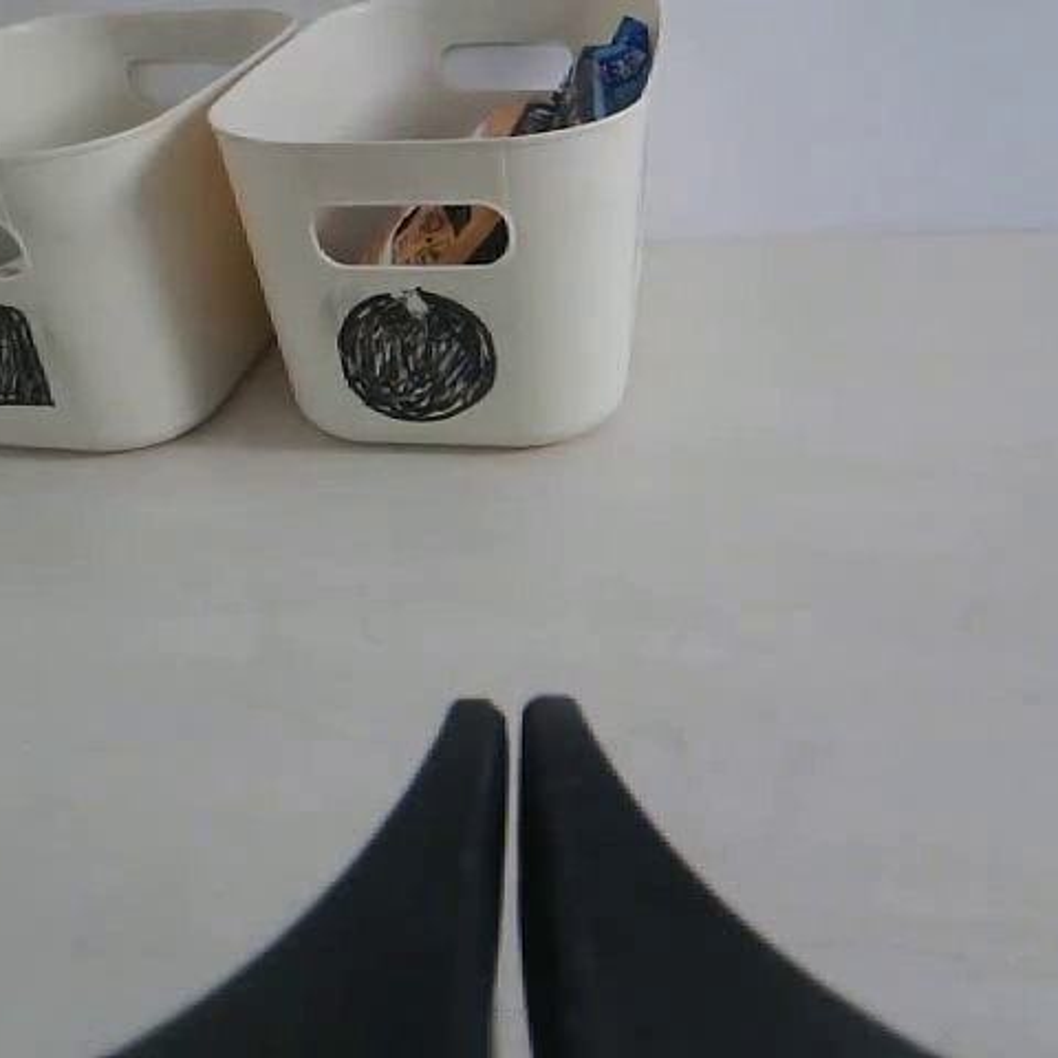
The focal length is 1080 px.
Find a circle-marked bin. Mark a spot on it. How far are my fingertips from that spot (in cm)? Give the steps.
Where the fingertips would meet: at (519, 771), depth ≈ 12.0 cm
Circle-marked bin: at (349, 120), depth ≈ 59.4 cm
Ahead = object depth − fingertip depth = 59.4 − 12.0 = 47.4 cm
Right of the fingertips ≈ -9.5 cm
Down from the fingertips ≈ -22.9 cm
Total distance = √(ahead² + right² + down²) = √(47.4² + (-9.5)² + (-22.9)²) = 53.5 cm
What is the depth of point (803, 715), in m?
0.349
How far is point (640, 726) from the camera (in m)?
0.350
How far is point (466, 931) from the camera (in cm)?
7.3
